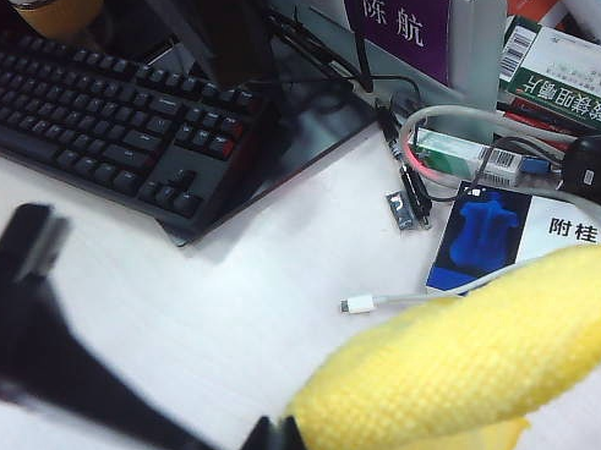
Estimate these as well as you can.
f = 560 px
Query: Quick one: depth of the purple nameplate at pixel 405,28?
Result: 0.408 m
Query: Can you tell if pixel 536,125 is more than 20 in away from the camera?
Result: No
